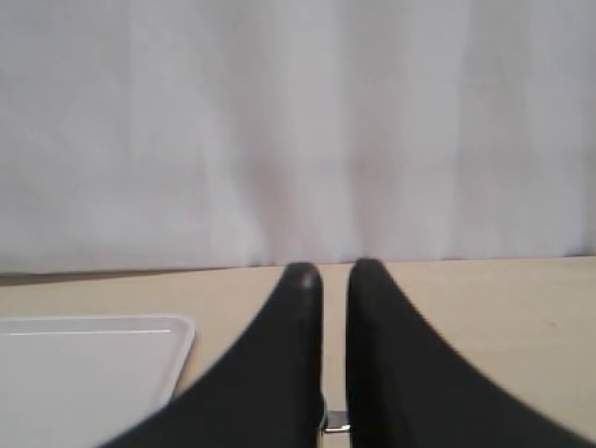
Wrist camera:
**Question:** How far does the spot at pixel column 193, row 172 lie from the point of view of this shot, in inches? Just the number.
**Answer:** 26.7

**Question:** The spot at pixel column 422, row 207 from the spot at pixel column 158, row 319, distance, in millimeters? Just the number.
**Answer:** 288

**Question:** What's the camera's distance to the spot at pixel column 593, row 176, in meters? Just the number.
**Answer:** 0.696

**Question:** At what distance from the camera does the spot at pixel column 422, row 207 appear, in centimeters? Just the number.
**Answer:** 70.4

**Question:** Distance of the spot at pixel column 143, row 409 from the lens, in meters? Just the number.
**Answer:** 0.513

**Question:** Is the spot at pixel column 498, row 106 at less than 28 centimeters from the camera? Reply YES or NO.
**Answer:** NO

